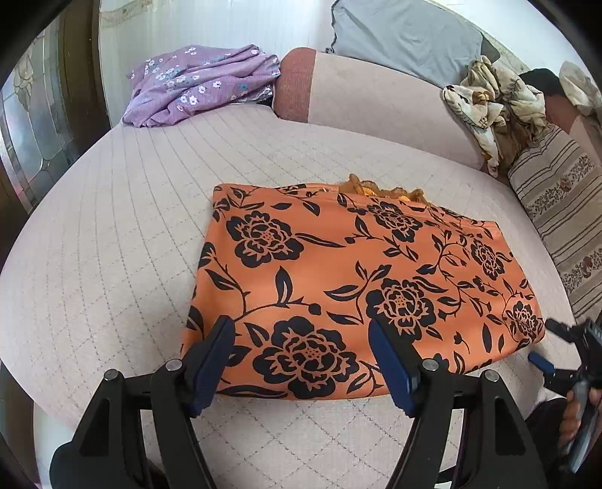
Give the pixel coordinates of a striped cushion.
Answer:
(556, 210)

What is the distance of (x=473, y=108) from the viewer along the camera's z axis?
0.46 meters

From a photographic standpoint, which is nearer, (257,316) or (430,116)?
(257,316)

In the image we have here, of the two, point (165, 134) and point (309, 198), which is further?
point (165, 134)

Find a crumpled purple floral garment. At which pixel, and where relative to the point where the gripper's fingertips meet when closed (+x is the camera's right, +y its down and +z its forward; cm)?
(196, 82), offset (-27.0, -48.7, 28.6)

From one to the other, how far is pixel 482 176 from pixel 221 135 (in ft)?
2.62

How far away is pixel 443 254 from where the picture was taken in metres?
0.26

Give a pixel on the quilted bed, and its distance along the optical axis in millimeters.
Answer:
(112, 245), 214 millimeters

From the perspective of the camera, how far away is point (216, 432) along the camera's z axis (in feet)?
0.43

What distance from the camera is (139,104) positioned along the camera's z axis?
0.39m

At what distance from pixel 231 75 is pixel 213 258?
1.830 ft

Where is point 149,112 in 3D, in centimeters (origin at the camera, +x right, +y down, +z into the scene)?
(-38.6, -37.4, 40.1)

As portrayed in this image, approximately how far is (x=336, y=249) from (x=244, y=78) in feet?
1.81

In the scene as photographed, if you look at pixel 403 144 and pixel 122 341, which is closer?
pixel 122 341

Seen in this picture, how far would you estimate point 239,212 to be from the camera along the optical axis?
0.810 feet

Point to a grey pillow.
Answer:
(406, 34)

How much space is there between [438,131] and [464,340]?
63.6 cm

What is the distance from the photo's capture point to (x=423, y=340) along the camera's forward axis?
0.18 metres

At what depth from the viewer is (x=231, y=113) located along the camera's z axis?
0.48m

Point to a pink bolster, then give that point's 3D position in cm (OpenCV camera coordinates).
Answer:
[361, 98], at (15.9, -43.5, 49.9)

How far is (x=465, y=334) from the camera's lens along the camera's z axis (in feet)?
0.61

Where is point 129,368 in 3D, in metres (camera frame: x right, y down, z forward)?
(-0.149, 0.094, 0.142)
